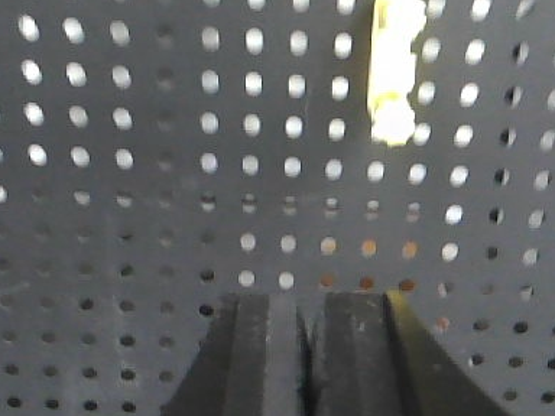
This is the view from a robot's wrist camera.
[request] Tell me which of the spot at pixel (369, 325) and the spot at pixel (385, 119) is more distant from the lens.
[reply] The spot at pixel (385, 119), it's more distant.
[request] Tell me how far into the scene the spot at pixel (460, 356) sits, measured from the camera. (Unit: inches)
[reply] Looks like 11.9 inches.
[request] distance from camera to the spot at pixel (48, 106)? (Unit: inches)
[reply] Close to 10.5 inches.
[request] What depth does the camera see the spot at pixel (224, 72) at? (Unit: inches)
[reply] 10.3 inches or so.
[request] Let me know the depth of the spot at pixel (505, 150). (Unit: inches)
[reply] Somewhere near 10.6 inches.
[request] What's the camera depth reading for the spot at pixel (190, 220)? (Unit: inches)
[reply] About 11.2 inches.
